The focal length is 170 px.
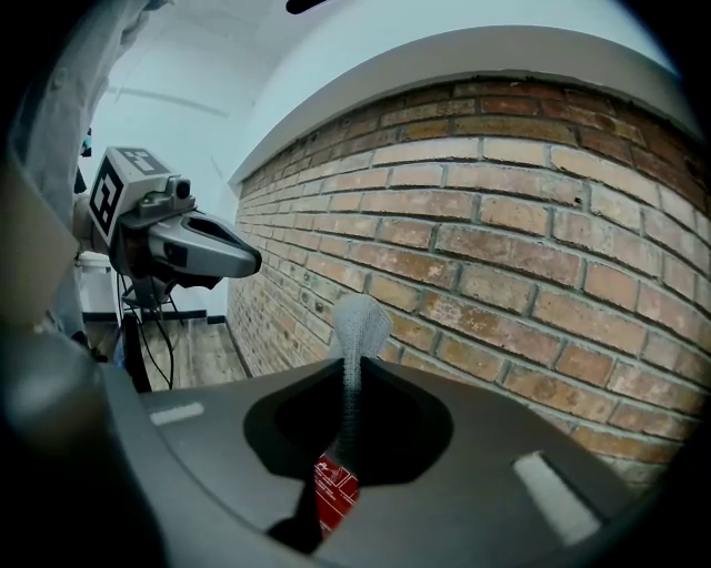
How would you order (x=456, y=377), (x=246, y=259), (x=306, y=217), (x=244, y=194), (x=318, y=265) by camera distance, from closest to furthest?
(x=246, y=259) → (x=456, y=377) → (x=318, y=265) → (x=306, y=217) → (x=244, y=194)

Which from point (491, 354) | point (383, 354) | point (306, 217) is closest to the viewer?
point (491, 354)

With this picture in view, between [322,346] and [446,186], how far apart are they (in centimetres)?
48.5

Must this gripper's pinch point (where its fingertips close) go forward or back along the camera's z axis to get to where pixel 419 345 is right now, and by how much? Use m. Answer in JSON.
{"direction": "forward", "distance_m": 0.175}

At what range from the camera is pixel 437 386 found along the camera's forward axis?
0.061m

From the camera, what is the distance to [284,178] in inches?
26.44

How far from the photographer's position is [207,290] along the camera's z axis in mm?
1361

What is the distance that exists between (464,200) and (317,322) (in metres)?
0.459

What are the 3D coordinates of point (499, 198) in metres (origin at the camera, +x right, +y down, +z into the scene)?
(0.224, -0.127, 0.200)

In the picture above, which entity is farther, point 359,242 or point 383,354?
point 359,242

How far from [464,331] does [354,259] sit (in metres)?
0.267

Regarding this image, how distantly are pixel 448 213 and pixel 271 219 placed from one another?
759mm

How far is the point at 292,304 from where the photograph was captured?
56.1cm

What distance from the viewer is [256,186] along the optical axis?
98.9cm

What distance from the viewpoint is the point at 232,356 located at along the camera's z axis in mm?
1125

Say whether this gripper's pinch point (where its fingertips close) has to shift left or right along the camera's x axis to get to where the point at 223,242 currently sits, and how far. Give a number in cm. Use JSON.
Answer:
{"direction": "left", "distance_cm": 11.7}

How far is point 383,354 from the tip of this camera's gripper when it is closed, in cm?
25.2

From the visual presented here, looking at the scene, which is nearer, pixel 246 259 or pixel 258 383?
pixel 258 383

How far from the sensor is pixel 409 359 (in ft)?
0.956

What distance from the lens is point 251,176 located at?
112.7 cm

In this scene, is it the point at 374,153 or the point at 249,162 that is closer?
the point at 374,153

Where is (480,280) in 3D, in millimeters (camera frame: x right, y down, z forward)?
(190, 3, 223)

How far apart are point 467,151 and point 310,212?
1.492ft

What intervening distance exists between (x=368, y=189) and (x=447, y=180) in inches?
7.10

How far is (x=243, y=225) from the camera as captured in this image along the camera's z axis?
3.651 feet

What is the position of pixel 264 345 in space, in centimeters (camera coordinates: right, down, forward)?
(-46.5, 34.0, 74.7)

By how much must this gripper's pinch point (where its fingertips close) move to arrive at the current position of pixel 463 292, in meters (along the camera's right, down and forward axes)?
(0.177, -0.031, 0.132)
